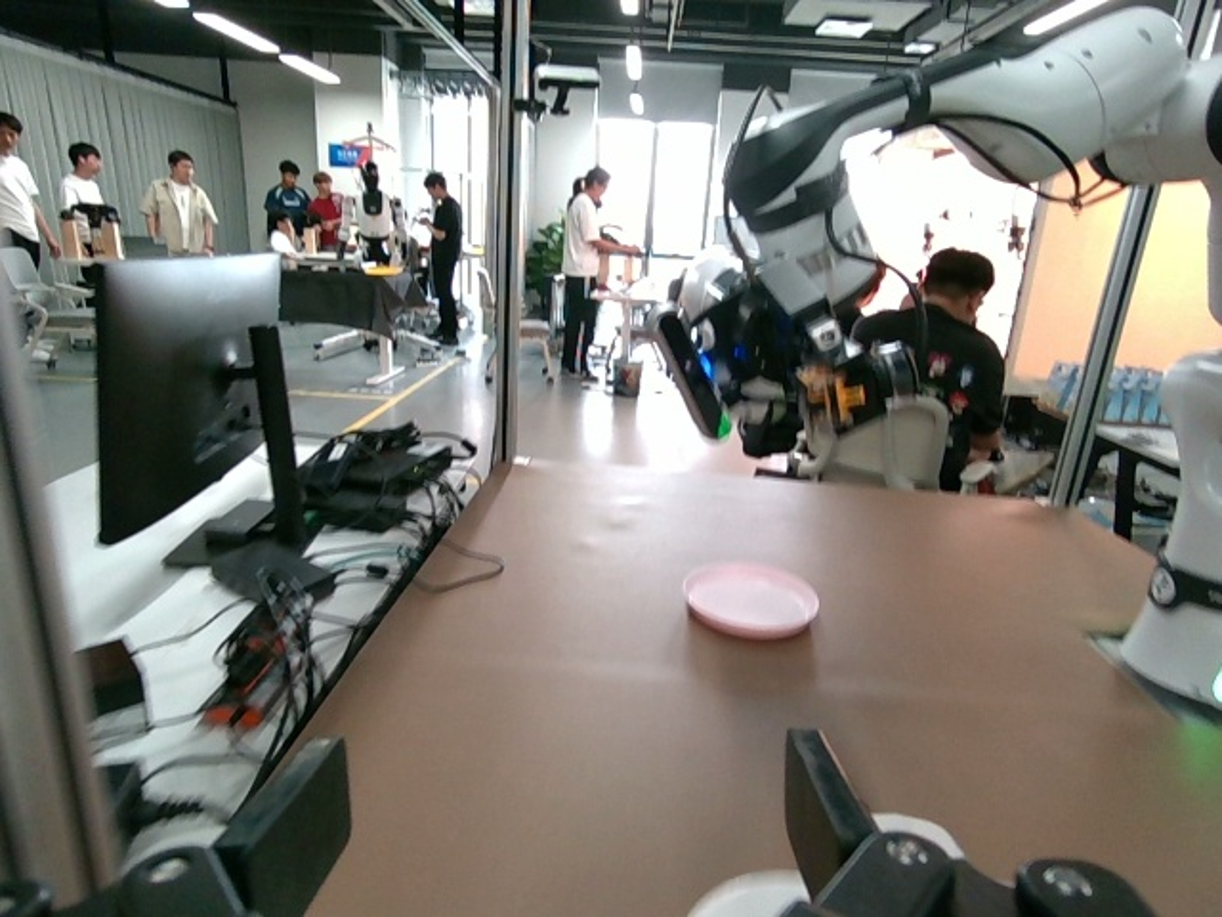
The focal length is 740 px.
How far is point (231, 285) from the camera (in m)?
1.046
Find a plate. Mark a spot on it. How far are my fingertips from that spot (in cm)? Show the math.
Where the fingertips would meet: pixel (570, 746), depth ≈ 16.4 cm
Plate: pixel (745, 600), depth ≈ 102.4 cm
Ahead = object depth − fingertip depth = 102.4 − 16.4 = 86.0 cm
Right of the fingertips ≈ 18.8 cm
Down from the fingertips ≈ 12.3 cm
Distance = √(ahead² + right² + down²) = √(86.0² + 18.8² + 12.3²) = 88.9 cm
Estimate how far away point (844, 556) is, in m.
1.216
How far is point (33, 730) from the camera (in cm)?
35.3
